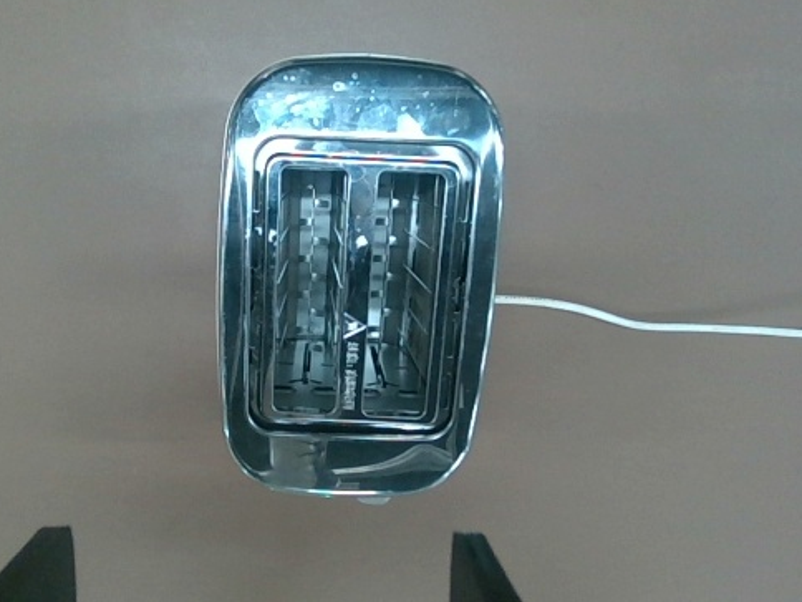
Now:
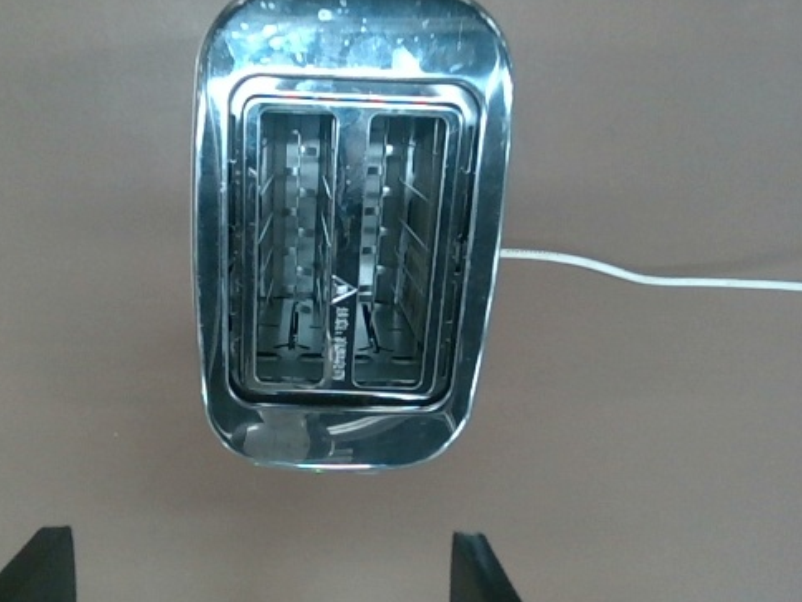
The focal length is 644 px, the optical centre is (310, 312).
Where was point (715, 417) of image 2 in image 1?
[708, 458]
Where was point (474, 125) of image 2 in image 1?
[470, 180]
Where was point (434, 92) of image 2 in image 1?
[434, 151]
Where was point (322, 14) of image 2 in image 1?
[336, 85]
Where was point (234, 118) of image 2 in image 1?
[258, 174]
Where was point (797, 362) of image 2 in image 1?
[784, 405]
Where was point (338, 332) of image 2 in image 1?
[349, 365]
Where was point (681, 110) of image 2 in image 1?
[662, 170]
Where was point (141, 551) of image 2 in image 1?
[154, 587]
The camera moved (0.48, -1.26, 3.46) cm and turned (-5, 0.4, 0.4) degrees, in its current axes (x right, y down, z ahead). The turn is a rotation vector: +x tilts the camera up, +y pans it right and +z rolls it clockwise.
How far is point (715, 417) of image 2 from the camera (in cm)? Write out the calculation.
In image 1: (708, 458)
Lens distortion: small
With the camera's turn undone = (708, 458) rotated by (5, -0.4, -0.4) degrees = (697, 397)
Disparity in y = 397 - 417 = -20 px
Pixels from centre = 397 - 312 = 85 px
Depth = (focal length * move down - pixels from centre * move ahead) / disparity = (644 * (-1.26) - 85 * 3.46) / (-20) = (-811.44 - 294.1) / (-20) = -1105.54 / (-20) = 55.3 cm
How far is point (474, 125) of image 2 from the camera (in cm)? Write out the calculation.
In image 1: (470, 180)
Lens distortion: small
With the camera's turn undone = (470, 180) rotated by (5, -0.4, -0.4) degrees = (468, 119)
Disparity in x = 468 - 474 = -6 px, too small to triangulate
Estimated depth ≈ 30.1 cm
